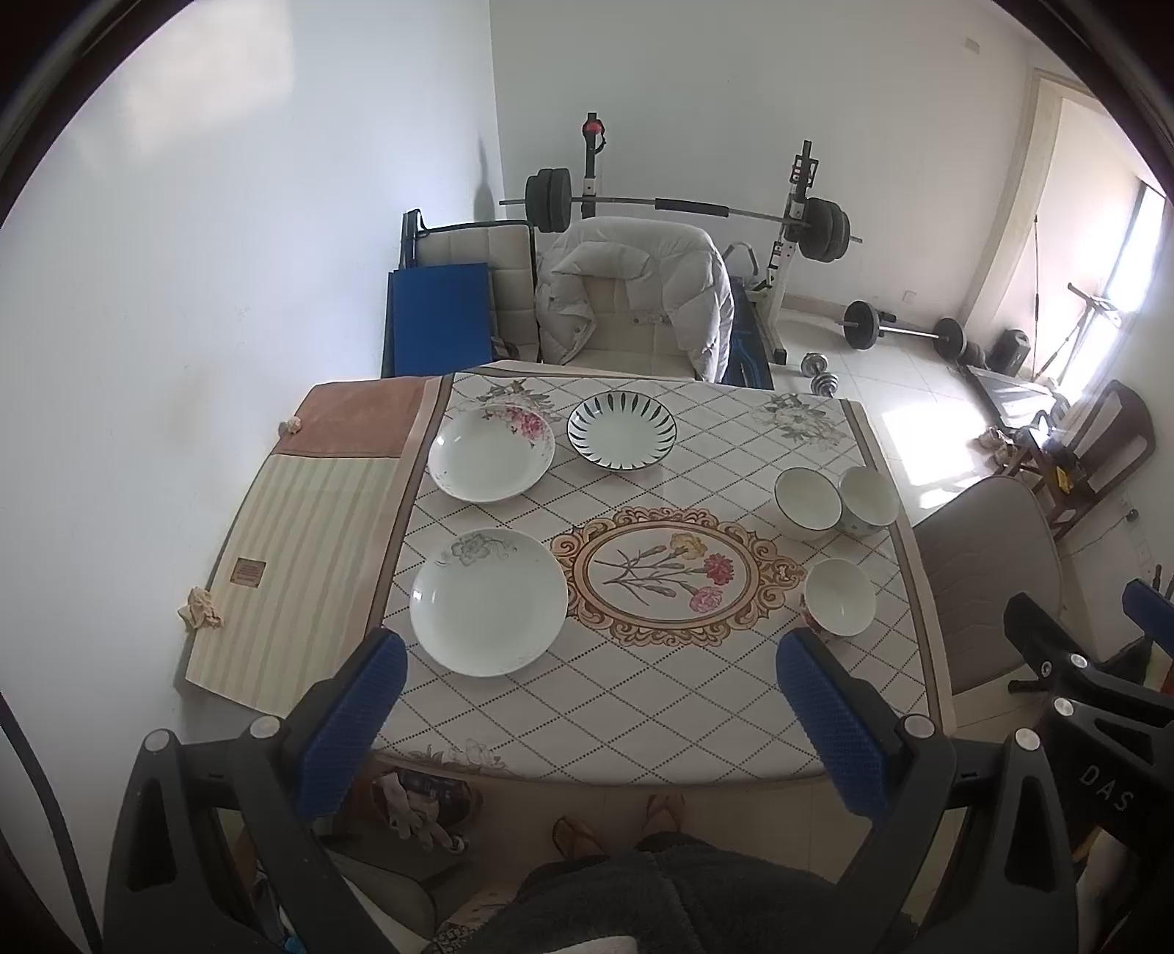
- Looking at the picture, what's the actual width of the black-striped plate, in millimeters? No need to be exact.
- 186 millimeters
- Depth comparison between the black-striped plate and the white jacket: which is farther?
- the white jacket
